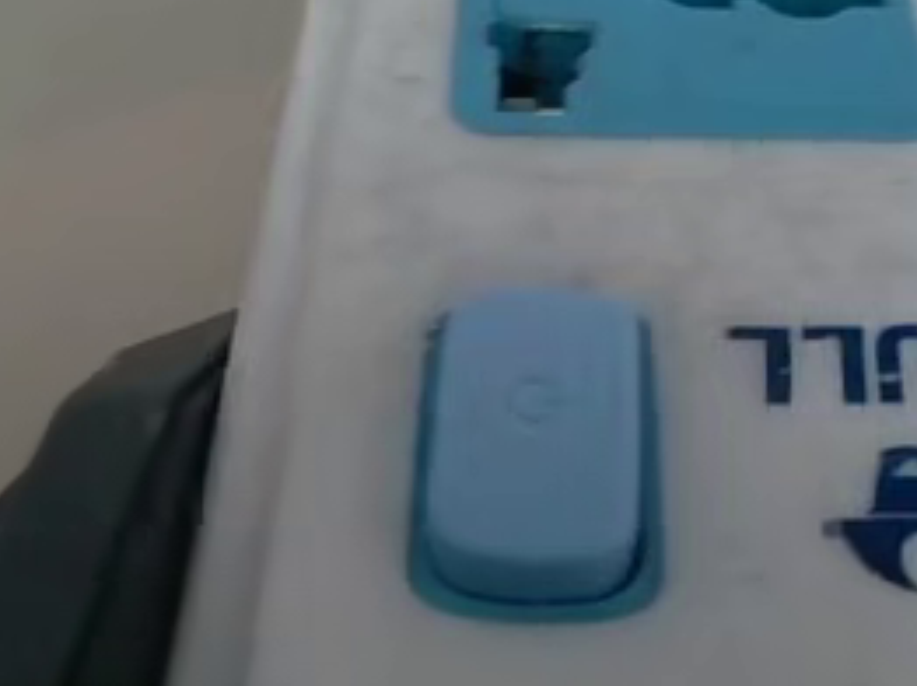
the pale blue switch seen at (540, 449) span across: 1.2 centimeters
the pale blue switch seen at (540, 449) estimated length: 1.7 centimeters
